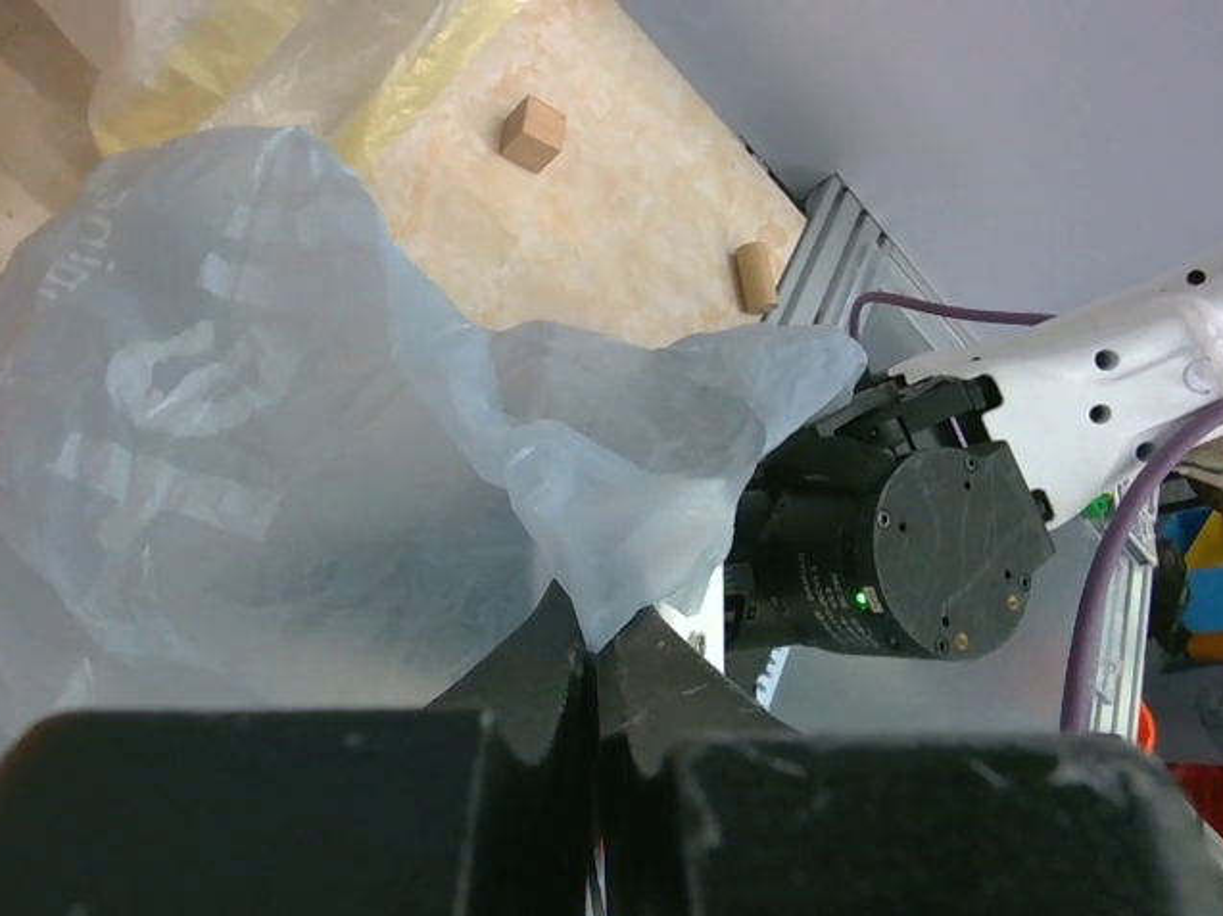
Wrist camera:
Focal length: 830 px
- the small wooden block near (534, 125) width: 4.0 centimeters
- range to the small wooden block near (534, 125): 52.4 centimeters
